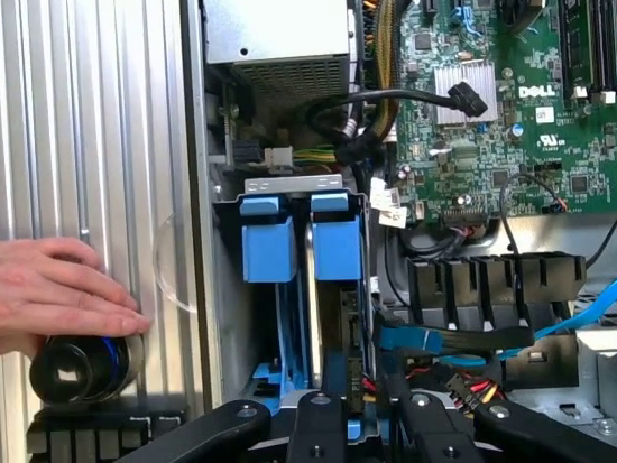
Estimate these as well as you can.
Given that the dark cylinder won't move, must the disk go left or right to reach it? left
Tell me the move, in the camera's own directions (left/right, up/down, forward/back), that brings the disk near (x=337, y=251) to where the ribbed grey panel near (x=82, y=93) is. Roughly is fine. left 0.21 m, up 0.11 m, forward 0.17 m
Is the dark cylinder thinner than 0.035 m in width? no
